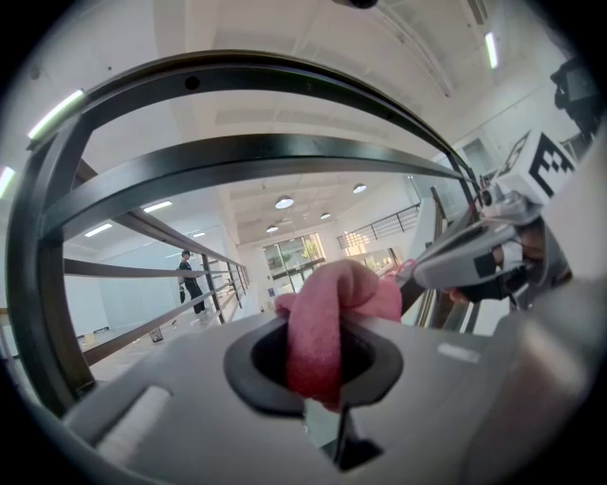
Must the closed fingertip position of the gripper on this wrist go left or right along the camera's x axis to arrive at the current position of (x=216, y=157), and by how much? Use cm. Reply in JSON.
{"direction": "left", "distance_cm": 7.5}

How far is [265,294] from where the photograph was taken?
258.45 inches

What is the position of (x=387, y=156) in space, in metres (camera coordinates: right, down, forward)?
(0.123, -0.121, 0.182)

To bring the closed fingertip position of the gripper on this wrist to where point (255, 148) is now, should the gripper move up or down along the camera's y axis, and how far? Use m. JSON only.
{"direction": "up", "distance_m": 0.127}

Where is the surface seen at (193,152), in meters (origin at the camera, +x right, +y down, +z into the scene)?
(-0.086, -0.064, 0.083)

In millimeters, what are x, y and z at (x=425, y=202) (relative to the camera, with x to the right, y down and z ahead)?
(3503, -1026, 3407)

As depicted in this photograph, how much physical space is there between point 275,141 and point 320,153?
44mm

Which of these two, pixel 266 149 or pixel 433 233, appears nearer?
pixel 266 149

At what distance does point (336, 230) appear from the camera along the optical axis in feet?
25.57

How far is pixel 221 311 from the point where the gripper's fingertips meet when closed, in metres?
1.30

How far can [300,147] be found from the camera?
120mm

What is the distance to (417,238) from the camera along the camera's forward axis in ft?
8.86

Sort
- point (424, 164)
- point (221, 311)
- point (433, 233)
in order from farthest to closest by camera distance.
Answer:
point (433, 233) → point (221, 311) → point (424, 164)

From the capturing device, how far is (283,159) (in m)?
0.11

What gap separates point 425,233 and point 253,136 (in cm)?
390.0

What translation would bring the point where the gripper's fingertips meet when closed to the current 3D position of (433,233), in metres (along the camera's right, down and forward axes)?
(3.107, -0.143, 2.679)

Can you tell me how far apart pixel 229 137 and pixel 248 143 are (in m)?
0.02

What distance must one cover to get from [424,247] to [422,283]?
351.2cm

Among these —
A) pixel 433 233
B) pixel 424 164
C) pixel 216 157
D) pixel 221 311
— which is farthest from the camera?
pixel 433 233

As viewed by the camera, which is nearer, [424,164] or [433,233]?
[424,164]

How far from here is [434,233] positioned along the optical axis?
2.79 m

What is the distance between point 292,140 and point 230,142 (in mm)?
55

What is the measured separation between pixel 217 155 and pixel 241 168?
21 millimetres

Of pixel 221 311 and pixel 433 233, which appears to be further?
pixel 433 233

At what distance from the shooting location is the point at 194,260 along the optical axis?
3.51 meters

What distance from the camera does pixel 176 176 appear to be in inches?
3.10

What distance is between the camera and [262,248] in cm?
702.8
